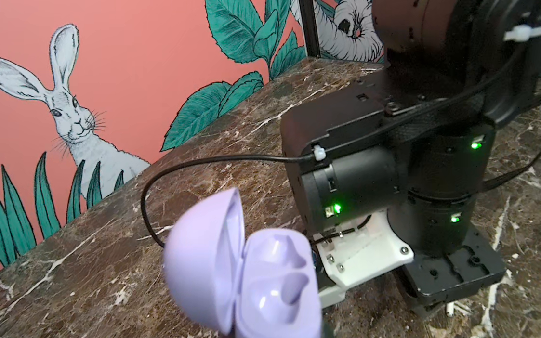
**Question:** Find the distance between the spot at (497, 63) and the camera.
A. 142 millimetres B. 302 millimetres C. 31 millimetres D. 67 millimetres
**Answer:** A.

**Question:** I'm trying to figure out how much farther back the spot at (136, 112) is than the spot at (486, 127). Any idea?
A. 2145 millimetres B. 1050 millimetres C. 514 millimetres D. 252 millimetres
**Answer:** C.

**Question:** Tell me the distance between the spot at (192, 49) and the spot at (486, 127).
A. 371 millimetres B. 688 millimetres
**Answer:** B.

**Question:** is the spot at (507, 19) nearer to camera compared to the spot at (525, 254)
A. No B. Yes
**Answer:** B.

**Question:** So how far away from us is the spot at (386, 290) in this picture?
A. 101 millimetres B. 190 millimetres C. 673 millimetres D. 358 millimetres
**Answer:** D.

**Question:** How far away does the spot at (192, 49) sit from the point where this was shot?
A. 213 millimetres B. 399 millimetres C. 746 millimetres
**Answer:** C.

